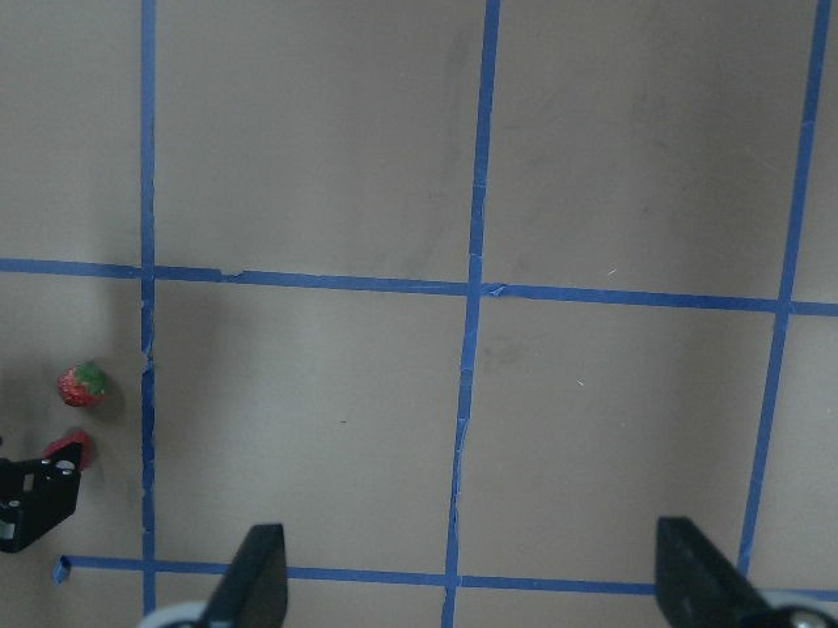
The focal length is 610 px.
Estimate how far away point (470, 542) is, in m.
0.488
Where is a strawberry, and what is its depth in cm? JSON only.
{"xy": [83, 385], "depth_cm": 43.6}
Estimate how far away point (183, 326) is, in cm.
45.9
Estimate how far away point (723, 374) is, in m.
0.469
